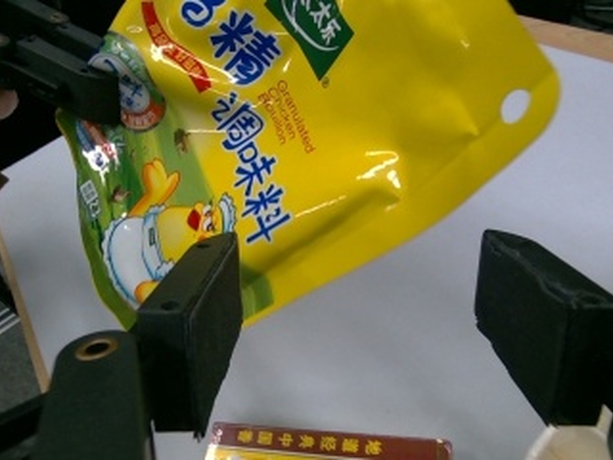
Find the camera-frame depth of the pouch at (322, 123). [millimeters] From where the picture was taken, the pouch at (322, 123) is about 144 millimeters away.
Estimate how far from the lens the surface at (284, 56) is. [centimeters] The range from the camera to the surface at (284, 56) is 14.3 centimeters.
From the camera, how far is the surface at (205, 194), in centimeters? The surface at (205, 194) has a depth from the camera of 16.5 centimeters.
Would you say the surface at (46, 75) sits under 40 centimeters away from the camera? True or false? True.
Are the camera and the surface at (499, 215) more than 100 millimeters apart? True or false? True.
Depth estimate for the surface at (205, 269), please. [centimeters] Looking through the camera, the surface at (205, 269) is about 8.2 centimeters away.
